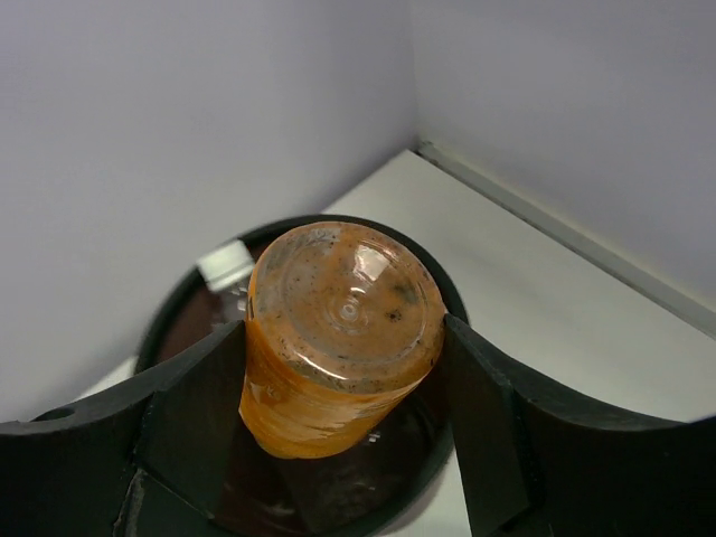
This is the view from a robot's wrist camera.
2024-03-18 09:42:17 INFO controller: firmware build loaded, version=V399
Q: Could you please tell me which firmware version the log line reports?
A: Version V399.
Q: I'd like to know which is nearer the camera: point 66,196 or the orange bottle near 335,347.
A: the orange bottle near 335,347
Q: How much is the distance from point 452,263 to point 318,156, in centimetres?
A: 22.3 centimetres
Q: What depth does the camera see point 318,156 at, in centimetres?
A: 58.1 centimetres
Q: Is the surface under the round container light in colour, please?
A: Yes, it is.
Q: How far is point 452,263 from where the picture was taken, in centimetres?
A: 55.0 centimetres
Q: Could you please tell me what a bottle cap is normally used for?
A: It is used to close a bottle so that its contents don't spill.
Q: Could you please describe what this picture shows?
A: A gripper with dark fingers is holding an orange jar-like container with its base facing the camera, above a dark round container on a white surface beside pale walls.
